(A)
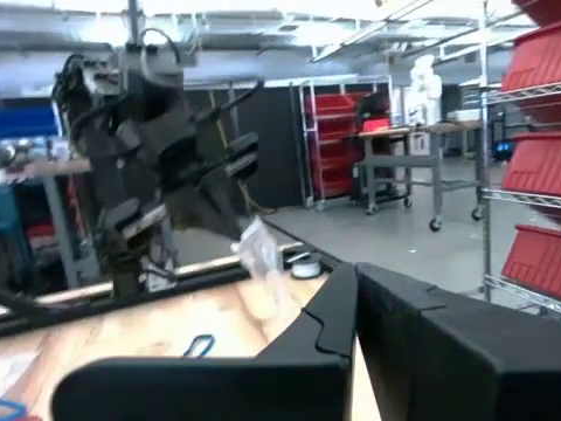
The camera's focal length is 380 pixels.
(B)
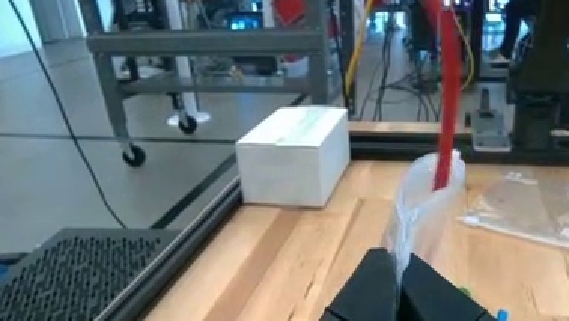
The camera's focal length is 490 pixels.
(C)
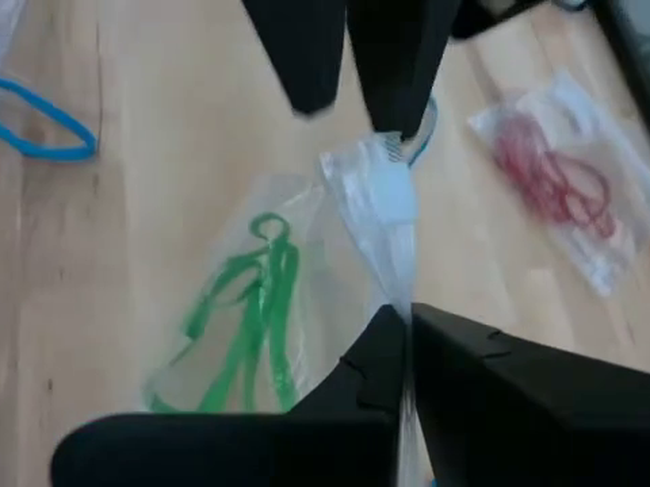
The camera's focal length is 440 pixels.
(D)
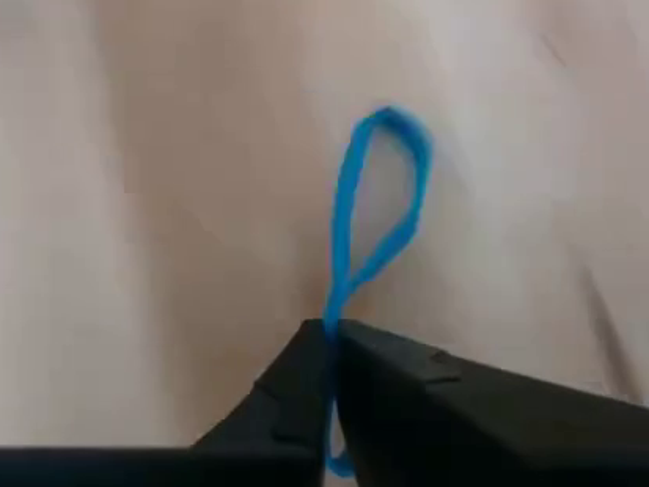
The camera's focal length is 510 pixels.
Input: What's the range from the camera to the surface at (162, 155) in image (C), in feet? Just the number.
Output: 0.8
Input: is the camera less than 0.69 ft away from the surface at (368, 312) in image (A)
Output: Yes
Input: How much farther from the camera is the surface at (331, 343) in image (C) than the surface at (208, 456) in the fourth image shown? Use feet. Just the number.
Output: 0.7
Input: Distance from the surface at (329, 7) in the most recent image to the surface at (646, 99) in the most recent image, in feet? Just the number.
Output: 0.2
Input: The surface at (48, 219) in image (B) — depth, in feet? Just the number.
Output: 7.8
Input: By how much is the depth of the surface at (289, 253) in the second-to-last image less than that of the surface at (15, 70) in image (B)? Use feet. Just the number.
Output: 17.5
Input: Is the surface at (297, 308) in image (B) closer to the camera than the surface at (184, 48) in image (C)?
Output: No
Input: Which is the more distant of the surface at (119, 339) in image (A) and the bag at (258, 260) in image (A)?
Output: surface at (119, 339) in image (A)
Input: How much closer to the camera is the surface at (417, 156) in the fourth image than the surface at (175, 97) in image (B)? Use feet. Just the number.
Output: 11.2
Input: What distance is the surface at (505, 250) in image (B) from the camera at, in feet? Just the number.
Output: 1.5
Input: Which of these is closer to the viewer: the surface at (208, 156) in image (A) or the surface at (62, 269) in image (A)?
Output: surface at (208, 156) in image (A)
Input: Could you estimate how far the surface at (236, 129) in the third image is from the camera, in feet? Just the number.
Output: 0.9
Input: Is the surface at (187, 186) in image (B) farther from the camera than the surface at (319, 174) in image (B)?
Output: Yes
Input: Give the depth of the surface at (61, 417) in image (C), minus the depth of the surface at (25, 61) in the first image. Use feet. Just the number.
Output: -13.1
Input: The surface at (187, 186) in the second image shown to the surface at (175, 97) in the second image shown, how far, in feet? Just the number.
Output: 3.8
